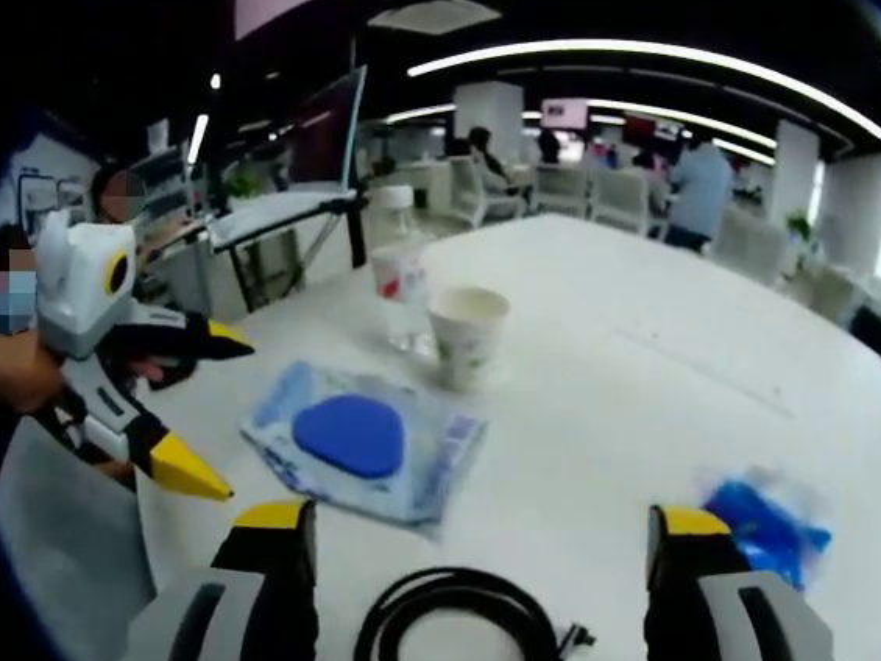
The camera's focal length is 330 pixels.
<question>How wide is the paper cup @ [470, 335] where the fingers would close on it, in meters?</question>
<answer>0.056 meters</answer>
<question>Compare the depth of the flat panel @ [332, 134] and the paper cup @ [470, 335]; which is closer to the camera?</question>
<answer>The paper cup</answer>
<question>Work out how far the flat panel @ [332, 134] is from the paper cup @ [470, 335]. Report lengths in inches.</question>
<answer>20.1 inches</answer>
